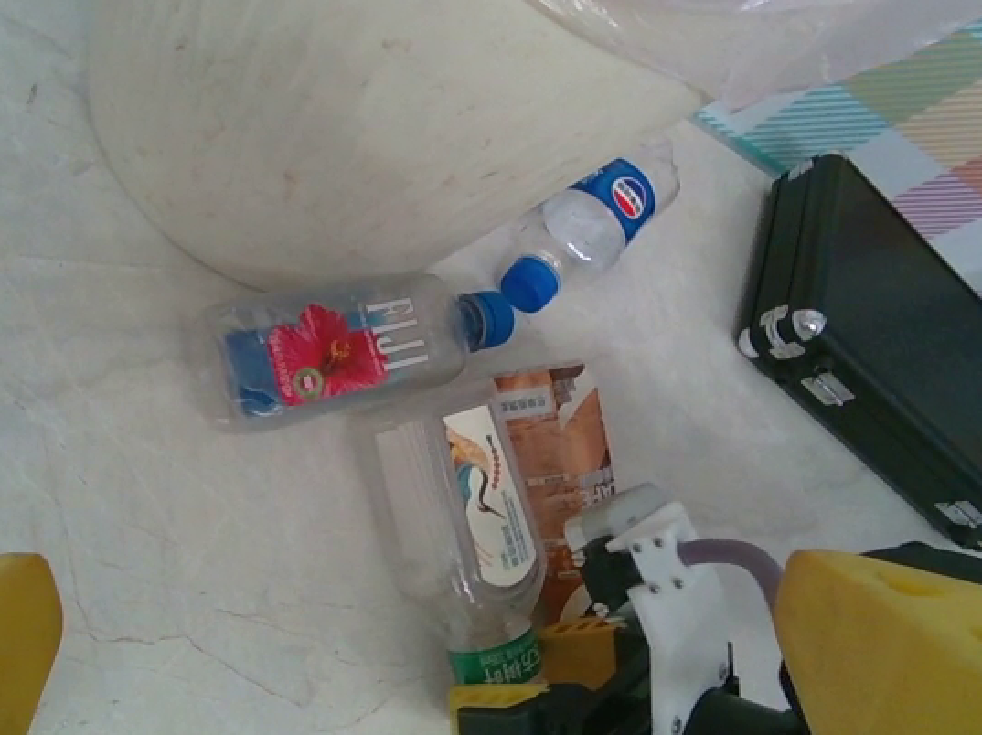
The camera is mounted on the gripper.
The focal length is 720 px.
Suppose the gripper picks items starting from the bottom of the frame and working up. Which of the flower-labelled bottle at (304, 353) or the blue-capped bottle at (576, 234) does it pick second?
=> The blue-capped bottle.
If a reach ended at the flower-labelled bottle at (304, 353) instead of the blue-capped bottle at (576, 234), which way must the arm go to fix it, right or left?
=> Right.
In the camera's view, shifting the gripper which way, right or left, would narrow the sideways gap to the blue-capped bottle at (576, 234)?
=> Right.
